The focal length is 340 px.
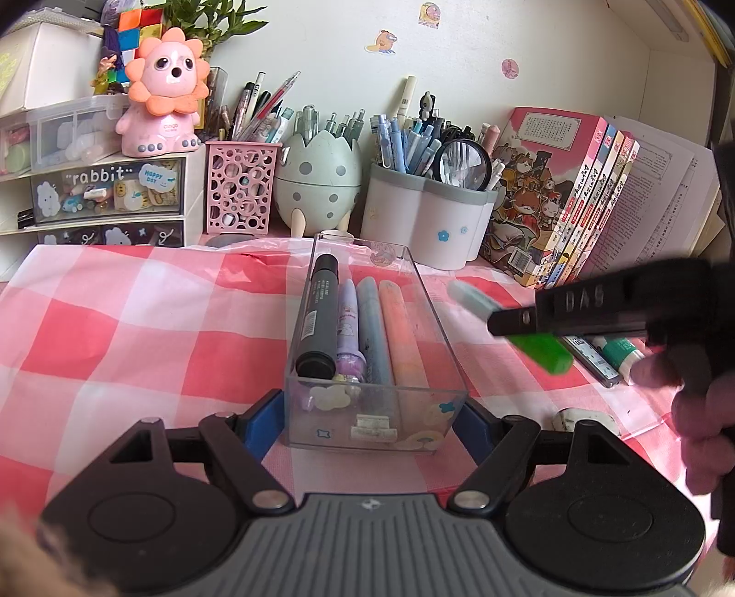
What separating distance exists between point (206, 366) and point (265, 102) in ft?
0.918

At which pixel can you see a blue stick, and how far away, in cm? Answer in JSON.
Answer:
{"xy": [375, 331], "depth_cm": 20.8}

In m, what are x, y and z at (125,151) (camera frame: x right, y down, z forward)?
(-0.184, -0.126, 0.185)

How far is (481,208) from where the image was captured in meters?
0.320

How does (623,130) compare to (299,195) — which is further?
(623,130)

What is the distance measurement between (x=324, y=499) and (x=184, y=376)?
131mm

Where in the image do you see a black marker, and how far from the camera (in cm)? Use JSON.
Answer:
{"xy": [317, 312], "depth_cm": 17.8}

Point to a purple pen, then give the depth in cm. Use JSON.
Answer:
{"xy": [348, 331], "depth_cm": 19.4}

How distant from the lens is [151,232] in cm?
22.0

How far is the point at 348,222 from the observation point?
1.168 ft

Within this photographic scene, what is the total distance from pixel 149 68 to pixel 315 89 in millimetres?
212

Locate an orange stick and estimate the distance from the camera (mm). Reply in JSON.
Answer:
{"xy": [407, 331], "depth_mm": 217}

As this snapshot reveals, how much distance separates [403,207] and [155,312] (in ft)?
0.778

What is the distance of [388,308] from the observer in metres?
0.234

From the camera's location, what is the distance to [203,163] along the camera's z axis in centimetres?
27.6

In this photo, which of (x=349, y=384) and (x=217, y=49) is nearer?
(x=349, y=384)

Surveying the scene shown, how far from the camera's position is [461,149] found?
301mm

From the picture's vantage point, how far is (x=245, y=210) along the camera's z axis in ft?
1.070

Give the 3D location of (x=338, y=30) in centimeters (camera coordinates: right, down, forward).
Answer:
(-3.6, -33.3, 28.8)

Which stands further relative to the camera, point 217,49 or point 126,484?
point 217,49

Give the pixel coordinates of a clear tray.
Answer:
(440, 321)

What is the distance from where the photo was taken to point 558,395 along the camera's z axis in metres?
0.209
